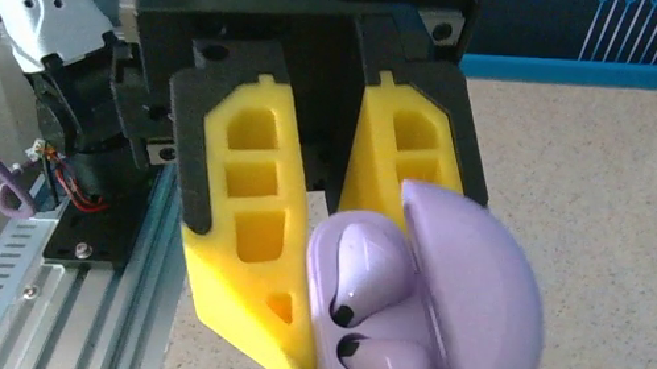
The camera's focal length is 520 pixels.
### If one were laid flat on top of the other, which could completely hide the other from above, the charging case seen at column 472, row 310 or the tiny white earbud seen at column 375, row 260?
the charging case

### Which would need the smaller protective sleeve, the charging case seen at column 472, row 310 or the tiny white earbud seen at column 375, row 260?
the tiny white earbud

